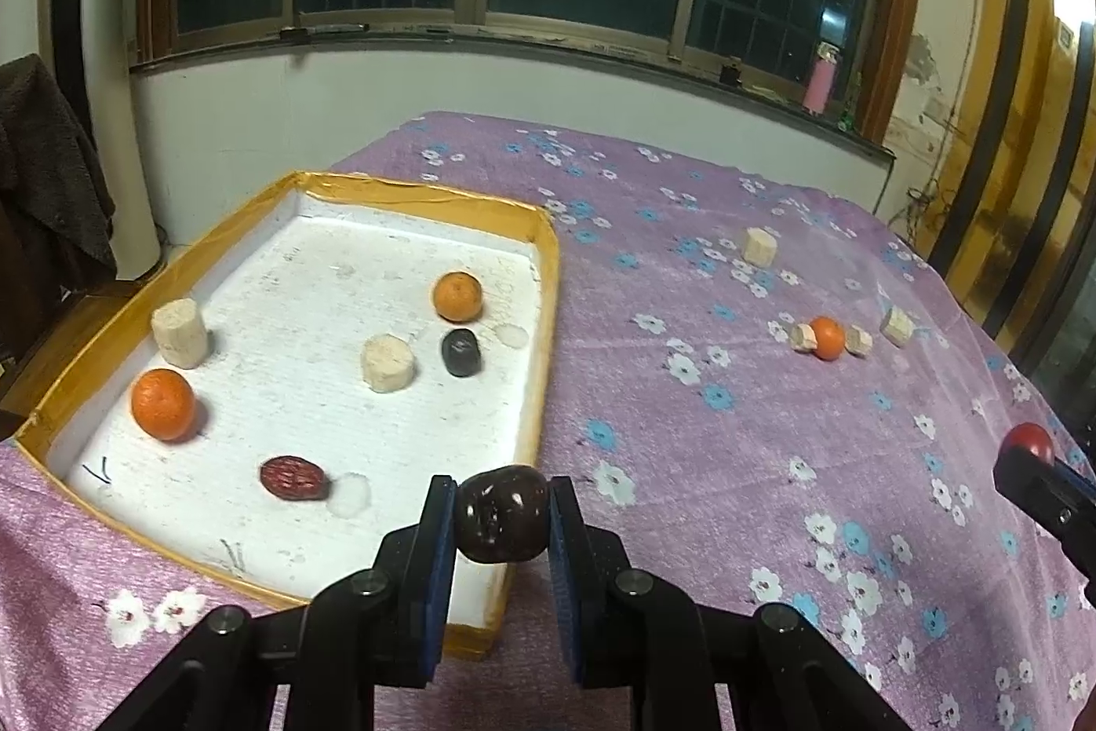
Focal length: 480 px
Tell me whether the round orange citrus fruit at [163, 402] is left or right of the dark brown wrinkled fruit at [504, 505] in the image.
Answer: left
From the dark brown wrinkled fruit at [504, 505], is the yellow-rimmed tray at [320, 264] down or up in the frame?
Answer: up
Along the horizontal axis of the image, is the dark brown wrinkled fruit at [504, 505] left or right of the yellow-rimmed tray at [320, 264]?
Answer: right
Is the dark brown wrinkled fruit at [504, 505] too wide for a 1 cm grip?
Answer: yep
